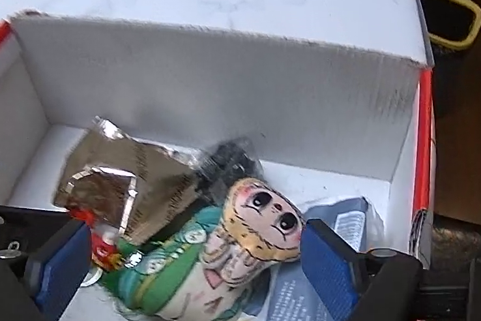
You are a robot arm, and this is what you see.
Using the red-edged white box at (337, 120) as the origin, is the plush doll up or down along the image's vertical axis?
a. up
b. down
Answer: b
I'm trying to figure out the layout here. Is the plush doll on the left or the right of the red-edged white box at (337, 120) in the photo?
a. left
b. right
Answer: a
